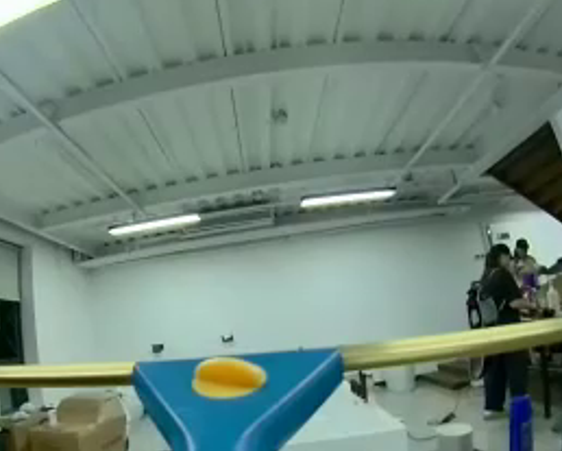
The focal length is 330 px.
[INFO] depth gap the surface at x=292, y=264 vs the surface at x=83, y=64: 3.2 meters.
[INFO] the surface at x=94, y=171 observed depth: 2.8 meters.
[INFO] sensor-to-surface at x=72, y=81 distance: 1.9 meters.
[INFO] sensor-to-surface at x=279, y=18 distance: 1.9 meters.
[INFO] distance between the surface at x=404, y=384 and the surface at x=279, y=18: 4.3 meters.
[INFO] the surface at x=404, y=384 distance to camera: 4.1 meters.
